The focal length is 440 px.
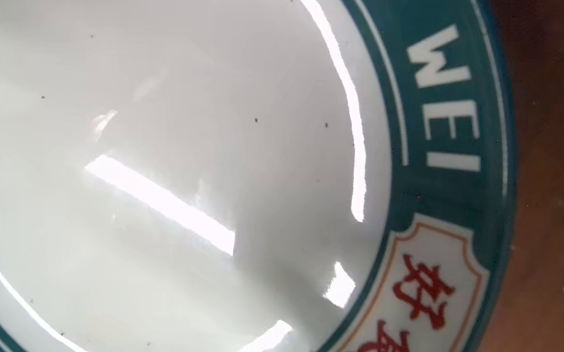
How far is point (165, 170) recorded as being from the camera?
13.1 cm

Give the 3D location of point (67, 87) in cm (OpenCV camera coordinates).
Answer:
(-6.7, -2.6, 12.9)

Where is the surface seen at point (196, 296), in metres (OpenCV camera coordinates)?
(-0.027, 0.034, 0.138)

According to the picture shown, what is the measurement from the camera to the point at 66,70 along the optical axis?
128mm

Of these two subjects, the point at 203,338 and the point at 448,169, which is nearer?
the point at 448,169

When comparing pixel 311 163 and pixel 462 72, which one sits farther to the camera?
pixel 311 163

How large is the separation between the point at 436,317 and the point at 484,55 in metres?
0.06

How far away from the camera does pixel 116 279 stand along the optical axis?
14.1 centimetres

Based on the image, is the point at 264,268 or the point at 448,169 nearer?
the point at 448,169

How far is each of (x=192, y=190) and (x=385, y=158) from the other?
56mm

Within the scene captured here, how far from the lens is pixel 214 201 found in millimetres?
131

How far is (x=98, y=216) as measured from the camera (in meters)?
0.14

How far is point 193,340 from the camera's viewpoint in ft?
0.46

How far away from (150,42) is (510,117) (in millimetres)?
96

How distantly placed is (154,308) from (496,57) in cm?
11.7

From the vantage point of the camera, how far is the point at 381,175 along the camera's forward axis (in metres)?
0.12

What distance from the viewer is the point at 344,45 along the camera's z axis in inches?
4.56

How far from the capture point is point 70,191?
0.14 m

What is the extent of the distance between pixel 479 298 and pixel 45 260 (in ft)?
0.42

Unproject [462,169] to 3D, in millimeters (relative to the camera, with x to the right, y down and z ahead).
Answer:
(43, -2, 110)

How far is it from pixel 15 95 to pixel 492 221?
0.14m
